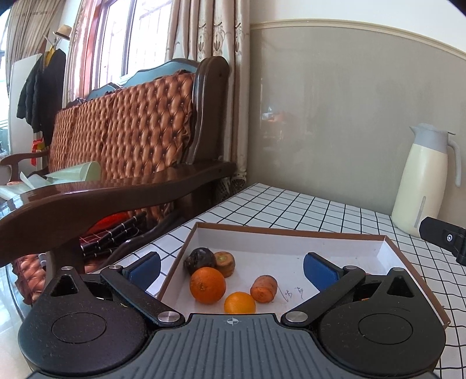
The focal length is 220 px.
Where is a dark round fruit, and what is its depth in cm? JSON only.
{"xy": [201, 257], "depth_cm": 26.3}
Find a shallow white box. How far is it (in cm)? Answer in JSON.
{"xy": [275, 253], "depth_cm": 33.0}
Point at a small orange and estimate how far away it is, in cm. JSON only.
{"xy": [238, 303], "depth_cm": 20.5}
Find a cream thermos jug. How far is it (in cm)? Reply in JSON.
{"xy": [418, 182], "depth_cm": 36.0}
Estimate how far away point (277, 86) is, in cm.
59.2
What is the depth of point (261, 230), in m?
0.324
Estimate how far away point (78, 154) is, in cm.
92.0
